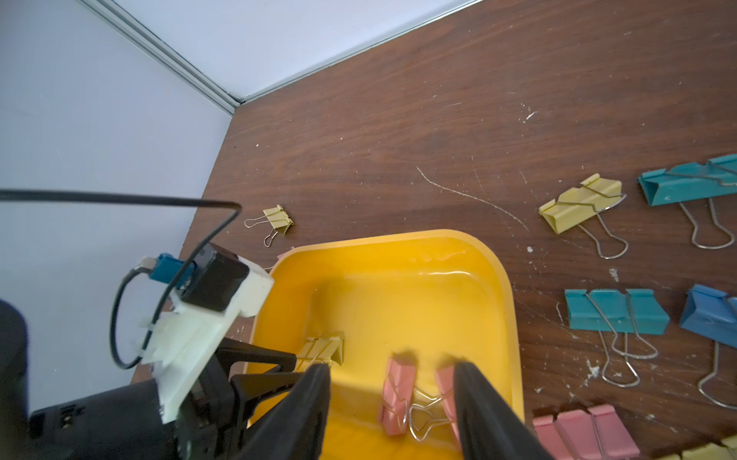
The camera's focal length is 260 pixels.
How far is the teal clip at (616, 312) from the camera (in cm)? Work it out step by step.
Physical size ≈ 2.8 cm
Edge pixels: (615, 331), (618, 290)
Size in pixels = √((618 - 615)² + (331 - 290)²) = 41 px
Depth = focal length · physical size / size in pixels = 260 · 2.8 / 41 = 17.8 cm
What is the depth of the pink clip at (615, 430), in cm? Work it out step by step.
Physical size ≈ 1.7 cm
Edge pixels: (599, 438), (625, 427)
Size in pixels = √((625 - 599)² + (438 - 427)²) = 28 px
Depth = focal length · physical size / size in pixels = 260 · 1.7 / 28 = 15.8 cm
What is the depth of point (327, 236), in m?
0.356
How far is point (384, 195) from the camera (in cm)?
33.3
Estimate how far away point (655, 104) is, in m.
0.221
